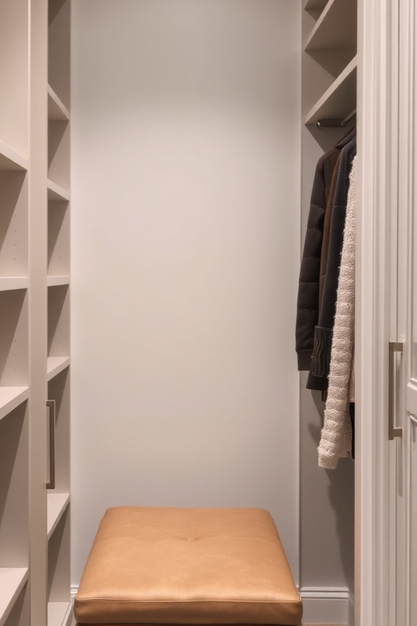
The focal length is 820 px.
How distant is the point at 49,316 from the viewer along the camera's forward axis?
302cm

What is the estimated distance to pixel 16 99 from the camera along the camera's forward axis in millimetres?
2179

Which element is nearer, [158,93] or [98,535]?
[98,535]

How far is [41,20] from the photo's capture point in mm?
2488

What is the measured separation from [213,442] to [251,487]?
0.23 meters

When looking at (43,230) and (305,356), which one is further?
(305,356)

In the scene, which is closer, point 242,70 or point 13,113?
point 13,113

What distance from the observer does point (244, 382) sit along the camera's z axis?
10.5 feet

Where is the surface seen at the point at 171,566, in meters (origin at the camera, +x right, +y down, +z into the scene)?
(-0.10, 0.69, 2.26)

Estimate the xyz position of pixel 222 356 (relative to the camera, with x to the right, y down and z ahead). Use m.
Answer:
(0.05, 0.17, 3.18)

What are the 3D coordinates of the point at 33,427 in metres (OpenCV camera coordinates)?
(-0.52, 0.34, 2.43)

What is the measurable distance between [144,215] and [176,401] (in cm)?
73

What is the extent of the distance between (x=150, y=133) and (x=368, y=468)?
1689mm

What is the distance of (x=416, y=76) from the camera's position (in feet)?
5.58

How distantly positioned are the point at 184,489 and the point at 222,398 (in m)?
0.38

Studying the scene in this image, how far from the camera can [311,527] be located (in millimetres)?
3141

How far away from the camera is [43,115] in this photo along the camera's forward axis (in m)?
2.49

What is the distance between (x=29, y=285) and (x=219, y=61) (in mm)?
1362

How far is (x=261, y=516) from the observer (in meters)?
2.80

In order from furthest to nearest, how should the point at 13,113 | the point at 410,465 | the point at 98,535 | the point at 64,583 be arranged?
the point at 64,583, the point at 98,535, the point at 13,113, the point at 410,465

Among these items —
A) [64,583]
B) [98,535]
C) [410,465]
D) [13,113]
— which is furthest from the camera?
[64,583]

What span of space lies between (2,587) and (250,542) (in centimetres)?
75

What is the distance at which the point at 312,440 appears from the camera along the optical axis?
10.3ft
